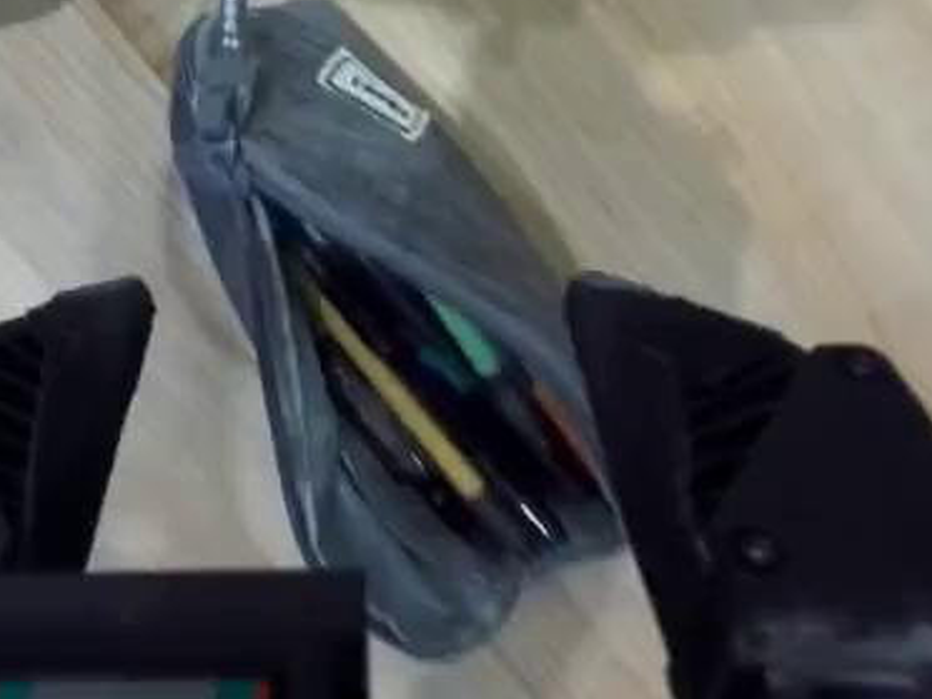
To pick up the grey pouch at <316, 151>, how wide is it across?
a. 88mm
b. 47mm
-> a
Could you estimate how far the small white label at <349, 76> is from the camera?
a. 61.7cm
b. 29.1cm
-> b
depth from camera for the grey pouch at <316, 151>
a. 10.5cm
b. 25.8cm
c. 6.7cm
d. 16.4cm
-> b
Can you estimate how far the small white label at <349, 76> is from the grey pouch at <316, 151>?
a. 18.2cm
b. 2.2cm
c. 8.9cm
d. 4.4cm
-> d
